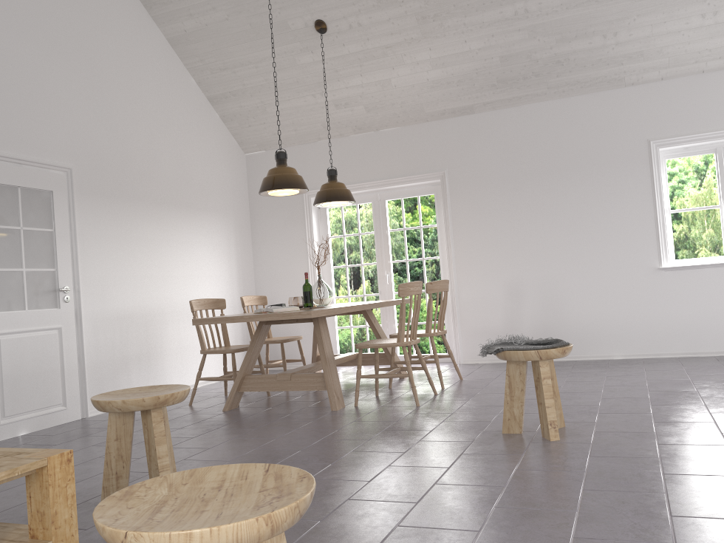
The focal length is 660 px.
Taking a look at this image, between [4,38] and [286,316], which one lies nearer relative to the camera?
[286,316]

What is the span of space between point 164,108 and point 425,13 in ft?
9.03

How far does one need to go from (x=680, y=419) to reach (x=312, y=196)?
4.97 meters

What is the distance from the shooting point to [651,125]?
20.7 ft

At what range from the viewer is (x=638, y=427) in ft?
11.7

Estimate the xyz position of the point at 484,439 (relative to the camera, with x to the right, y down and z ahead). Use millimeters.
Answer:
(667, 915, 3577)

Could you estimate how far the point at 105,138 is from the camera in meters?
5.83

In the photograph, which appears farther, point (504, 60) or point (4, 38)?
point (504, 60)

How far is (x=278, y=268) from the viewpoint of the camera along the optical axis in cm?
784

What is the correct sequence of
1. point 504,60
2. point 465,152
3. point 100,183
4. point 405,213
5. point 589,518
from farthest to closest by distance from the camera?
point 405,213 → point 465,152 → point 504,60 → point 100,183 → point 589,518

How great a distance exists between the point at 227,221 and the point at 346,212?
138 centimetres

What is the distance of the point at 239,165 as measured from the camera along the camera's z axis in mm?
7865

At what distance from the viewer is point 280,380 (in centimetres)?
512

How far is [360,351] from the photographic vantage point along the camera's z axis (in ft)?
16.2

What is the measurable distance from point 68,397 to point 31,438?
1.99ft

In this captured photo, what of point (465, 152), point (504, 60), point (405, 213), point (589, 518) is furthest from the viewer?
point (405, 213)

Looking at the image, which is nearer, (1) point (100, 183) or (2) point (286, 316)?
(2) point (286, 316)

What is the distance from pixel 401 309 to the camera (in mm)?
4823

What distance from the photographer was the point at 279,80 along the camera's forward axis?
6.98 meters

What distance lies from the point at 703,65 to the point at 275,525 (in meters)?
6.36

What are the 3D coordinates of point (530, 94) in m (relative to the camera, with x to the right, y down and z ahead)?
(1.70, -1.79, 6.62)

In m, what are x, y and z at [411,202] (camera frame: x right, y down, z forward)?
(0.57, -0.78, 7.43)

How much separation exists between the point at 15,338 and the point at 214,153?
328cm
